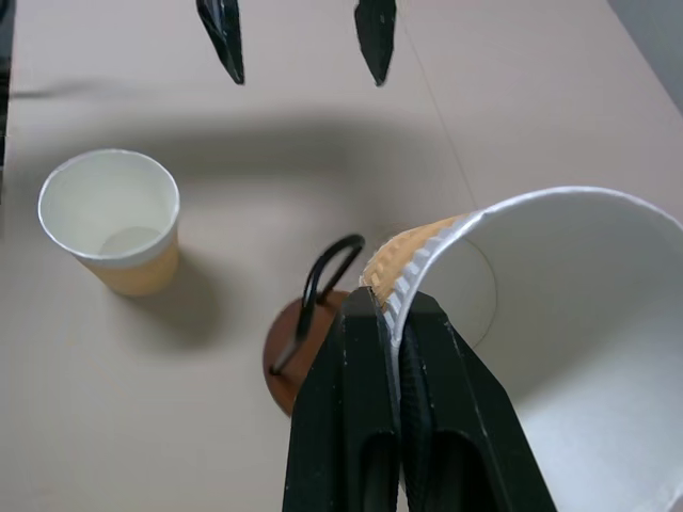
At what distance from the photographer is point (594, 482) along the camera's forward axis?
3.87 inches

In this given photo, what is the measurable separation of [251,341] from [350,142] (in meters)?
0.209

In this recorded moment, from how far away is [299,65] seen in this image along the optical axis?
42.7cm

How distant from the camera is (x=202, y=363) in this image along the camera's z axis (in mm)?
294

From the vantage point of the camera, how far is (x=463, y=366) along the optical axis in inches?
2.62

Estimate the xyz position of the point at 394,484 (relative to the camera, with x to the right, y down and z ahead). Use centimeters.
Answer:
(0.8, 3.3, 6.1)

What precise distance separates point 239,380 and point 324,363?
245 mm

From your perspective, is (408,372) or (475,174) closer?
(408,372)

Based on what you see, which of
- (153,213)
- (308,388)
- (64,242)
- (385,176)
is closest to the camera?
(308,388)

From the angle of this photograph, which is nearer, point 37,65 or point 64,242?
point 64,242

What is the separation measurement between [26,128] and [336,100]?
0.878 feet

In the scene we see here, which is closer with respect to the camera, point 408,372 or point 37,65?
point 408,372

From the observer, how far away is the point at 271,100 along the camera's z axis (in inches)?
15.72

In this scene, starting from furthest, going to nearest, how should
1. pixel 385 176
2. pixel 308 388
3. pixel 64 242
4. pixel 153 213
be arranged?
pixel 385 176 > pixel 153 213 > pixel 64 242 > pixel 308 388

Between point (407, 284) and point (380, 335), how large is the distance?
1.1 centimetres

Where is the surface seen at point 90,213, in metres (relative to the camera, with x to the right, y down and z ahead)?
(-0.162, -0.028, 0.276)

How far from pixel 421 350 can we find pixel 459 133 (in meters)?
0.416

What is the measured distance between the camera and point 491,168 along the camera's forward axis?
1.424ft

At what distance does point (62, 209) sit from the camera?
246 mm

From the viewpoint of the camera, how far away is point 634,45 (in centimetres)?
62.7

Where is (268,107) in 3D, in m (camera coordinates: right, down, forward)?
(-0.064, -0.140, 0.395)

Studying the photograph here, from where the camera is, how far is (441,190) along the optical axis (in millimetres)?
406

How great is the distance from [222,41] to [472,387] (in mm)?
171
